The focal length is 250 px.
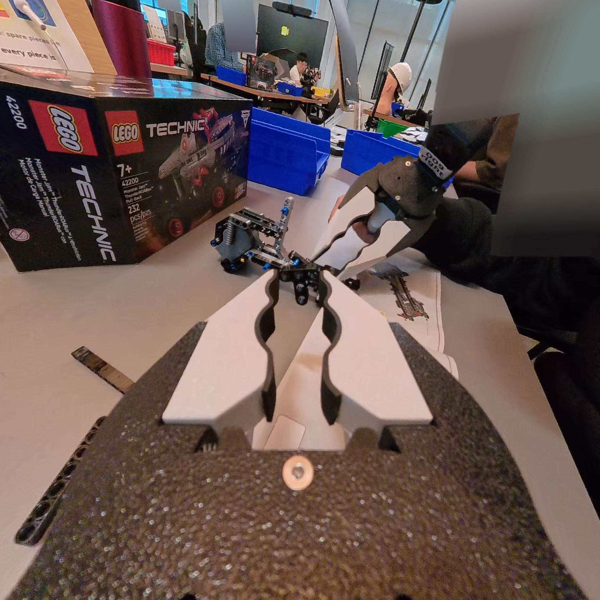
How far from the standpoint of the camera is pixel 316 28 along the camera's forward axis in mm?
4817

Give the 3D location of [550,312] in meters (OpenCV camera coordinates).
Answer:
(0.349, 0.018, 0.351)

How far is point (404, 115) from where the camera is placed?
2400 mm

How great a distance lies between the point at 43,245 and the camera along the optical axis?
220mm

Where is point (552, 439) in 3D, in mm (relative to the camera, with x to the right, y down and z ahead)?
(211, 117, 211)

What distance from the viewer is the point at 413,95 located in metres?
4.80

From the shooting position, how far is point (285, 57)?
4.29 metres

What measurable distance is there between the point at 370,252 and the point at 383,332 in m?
0.20

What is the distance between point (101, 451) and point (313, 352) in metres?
0.18

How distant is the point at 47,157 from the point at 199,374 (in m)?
0.23

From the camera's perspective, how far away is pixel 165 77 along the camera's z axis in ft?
5.59

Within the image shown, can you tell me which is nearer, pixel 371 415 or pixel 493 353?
pixel 371 415

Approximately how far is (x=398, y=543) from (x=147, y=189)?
0.982ft

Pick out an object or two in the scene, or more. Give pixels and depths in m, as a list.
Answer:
- chassis (253, 237): 0.260 m
- Lego box (123, 172): 0.214 m
- table (97, 308): 0.215 m

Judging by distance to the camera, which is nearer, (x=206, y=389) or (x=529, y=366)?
(x=206, y=389)

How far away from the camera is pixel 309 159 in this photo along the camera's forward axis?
1.526 ft

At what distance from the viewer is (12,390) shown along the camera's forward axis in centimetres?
15.7

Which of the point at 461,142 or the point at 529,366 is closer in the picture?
the point at 461,142
